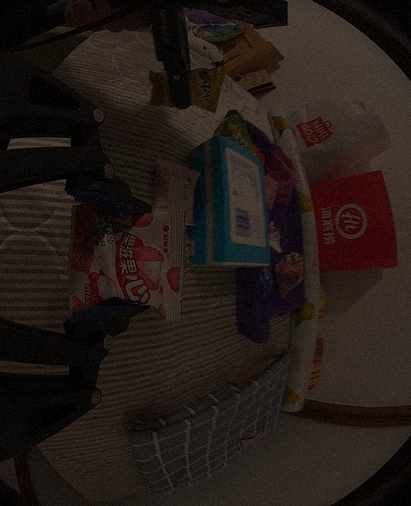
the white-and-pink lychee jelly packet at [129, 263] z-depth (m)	0.102
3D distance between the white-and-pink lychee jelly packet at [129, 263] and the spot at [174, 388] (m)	0.187
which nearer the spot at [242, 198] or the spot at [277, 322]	spot at [242, 198]
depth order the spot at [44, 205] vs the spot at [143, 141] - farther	spot at [143, 141]
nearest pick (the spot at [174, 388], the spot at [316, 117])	spot at [174, 388]
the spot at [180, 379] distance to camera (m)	0.208
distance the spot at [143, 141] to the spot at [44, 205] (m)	0.132
